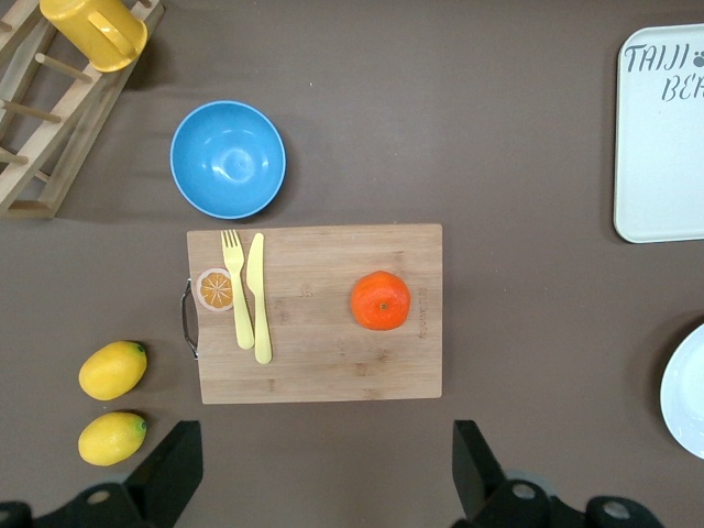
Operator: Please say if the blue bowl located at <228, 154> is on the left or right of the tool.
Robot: Left, judging by the image.
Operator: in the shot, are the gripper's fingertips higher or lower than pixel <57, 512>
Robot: In the shot, the gripper's fingertips appear higher than pixel <57, 512>.
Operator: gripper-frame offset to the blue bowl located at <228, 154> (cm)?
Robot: Move 14.9 centimetres left, 17.2 centimetres up and 38.2 centimetres forward.
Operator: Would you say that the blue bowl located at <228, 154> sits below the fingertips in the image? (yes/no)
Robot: No.
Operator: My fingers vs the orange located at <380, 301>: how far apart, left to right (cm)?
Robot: For the orange located at <380, 301>: 3.8 centimetres right.
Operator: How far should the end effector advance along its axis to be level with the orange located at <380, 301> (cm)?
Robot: The orange located at <380, 301> is 33.7 centimetres ahead.
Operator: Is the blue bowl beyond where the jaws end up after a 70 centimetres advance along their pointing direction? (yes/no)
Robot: no
